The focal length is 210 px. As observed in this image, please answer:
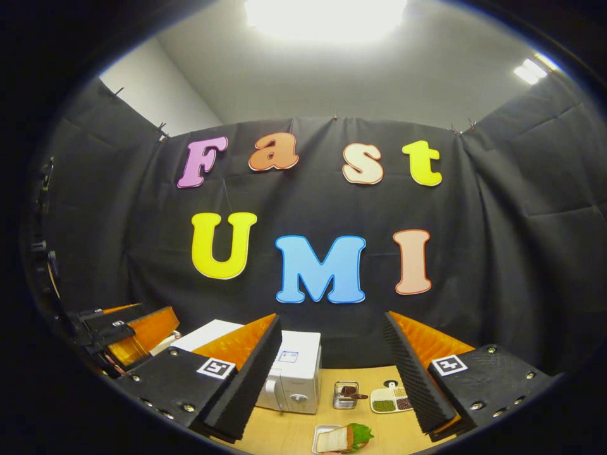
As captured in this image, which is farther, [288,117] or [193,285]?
[288,117]

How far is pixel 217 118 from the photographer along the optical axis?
2126 millimetres

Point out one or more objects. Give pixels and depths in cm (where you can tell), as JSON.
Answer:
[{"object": "microwave", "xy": [294, 375], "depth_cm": 34.5}, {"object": "small white tray", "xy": [318, 440]}, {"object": "small metal basket", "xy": [345, 395]}]

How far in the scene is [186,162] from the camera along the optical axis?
0.90 m

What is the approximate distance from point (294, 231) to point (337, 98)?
197.8cm

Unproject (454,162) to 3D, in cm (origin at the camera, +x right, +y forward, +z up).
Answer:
(75.8, 77.0, 38.9)

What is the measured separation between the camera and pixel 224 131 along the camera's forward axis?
935mm

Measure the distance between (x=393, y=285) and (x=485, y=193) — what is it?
2.122 feet

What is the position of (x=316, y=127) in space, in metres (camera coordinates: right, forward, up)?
(0.049, 0.898, 0.568)

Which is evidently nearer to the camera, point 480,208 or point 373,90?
point 480,208

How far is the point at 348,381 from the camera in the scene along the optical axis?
0.53m

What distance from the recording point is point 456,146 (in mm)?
788

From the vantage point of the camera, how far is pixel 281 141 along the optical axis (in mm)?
872

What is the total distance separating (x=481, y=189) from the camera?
64.9 cm

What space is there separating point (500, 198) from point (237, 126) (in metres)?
1.34

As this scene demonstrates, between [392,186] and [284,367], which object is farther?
[392,186]

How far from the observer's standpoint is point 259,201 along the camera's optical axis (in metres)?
0.81

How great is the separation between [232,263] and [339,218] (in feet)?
1.53
